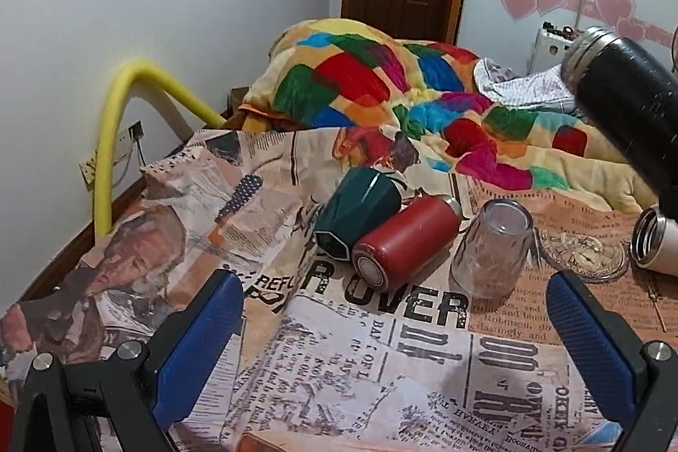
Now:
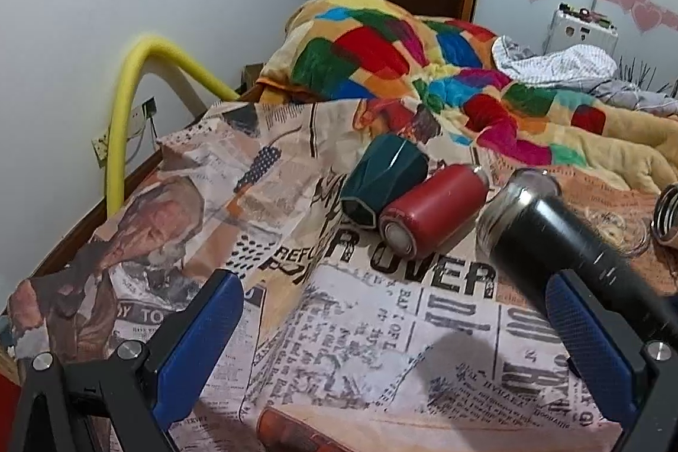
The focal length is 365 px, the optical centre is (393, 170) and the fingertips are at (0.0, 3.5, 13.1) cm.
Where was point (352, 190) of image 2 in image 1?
[326, 223]
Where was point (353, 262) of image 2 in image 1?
[328, 294]
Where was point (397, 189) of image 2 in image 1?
[370, 221]
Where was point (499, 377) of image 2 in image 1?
[470, 405]
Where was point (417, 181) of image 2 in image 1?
[391, 213]
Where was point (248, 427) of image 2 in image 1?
[229, 451]
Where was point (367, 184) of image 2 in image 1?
[341, 217]
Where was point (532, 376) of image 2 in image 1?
[504, 404]
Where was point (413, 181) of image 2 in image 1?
[387, 214]
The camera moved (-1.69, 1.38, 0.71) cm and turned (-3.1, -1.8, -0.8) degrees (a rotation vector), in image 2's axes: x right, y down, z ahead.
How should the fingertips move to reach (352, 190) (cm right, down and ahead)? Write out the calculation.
Same point in image 1: (326, 223)
Lens distortion: too large to triangulate
Depth by eye ≈ 35.3 cm
Right of the camera = (x - centre x) × depth / focal length = (352 - 393) × 35.3 / 365 = -4.0 cm
Down from the camera = (y - centre y) × depth / focal length = (190 - 170) × 35.3 / 365 = 1.9 cm
Offset = (right, down, depth) - fingertips = (-4.0, 1.9, 35.3) - (0.0, 3.5, 13.1) = (-4.0, -1.6, 22.2) cm
Would closing now pinch that exact spot? no
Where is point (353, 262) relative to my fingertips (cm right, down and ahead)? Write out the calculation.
Same point in image 1: (328, 294)
Lens distortion: too large to triangulate
Depth by eye ≈ 34.1 cm
Right of the camera ≈ -3.9 cm
Down from the camera ≈ 8.9 cm
Offset = (right, down, depth) - fingertips = (-3.9, 8.9, 34.1) - (0.0, 3.5, 13.1) = (-3.9, 5.4, 21.0) cm
Would closing now pinch that exact spot? no
